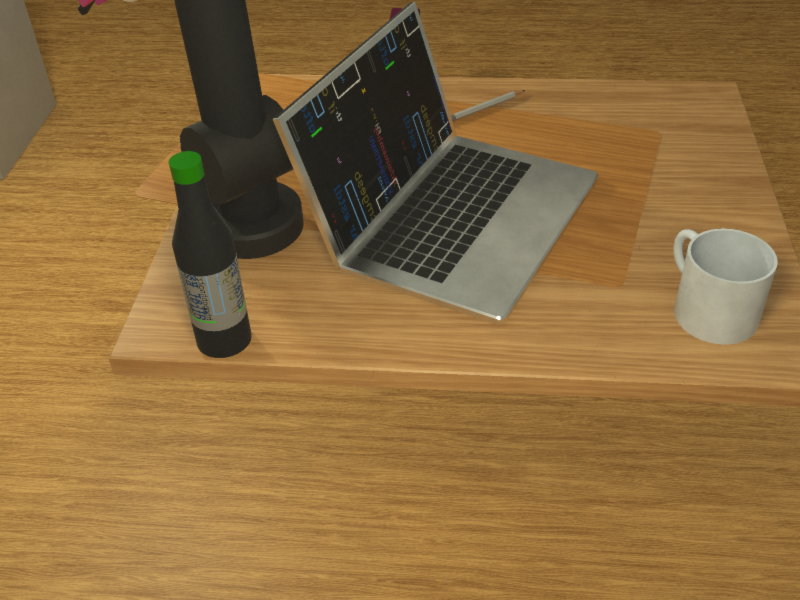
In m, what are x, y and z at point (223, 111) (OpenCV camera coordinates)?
(-0.191, -0.204, 1.014)

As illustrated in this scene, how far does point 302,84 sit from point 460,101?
0.807 ft

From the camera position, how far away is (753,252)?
99.6 cm

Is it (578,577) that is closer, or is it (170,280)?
(170,280)

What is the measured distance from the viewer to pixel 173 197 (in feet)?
3.998

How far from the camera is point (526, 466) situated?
1855mm

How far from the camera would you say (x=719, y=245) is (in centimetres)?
101.0

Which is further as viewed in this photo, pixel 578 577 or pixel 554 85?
pixel 578 577

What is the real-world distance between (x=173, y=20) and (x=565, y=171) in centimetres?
255.8

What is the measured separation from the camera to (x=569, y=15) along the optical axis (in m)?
3.322

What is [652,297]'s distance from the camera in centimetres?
104.8

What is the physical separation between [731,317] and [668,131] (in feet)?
1.382

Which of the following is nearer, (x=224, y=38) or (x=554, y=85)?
(x=224, y=38)

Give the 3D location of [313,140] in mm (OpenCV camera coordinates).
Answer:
(-96, -177, 1036)

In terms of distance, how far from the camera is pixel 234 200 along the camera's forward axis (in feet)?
3.580

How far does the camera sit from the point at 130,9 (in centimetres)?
347.4

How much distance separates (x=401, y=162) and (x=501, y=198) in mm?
134

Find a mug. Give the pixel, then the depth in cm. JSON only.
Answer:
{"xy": [716, 298], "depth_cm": 95.3}

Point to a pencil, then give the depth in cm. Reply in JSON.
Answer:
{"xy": [485, 105], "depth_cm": 135.1}
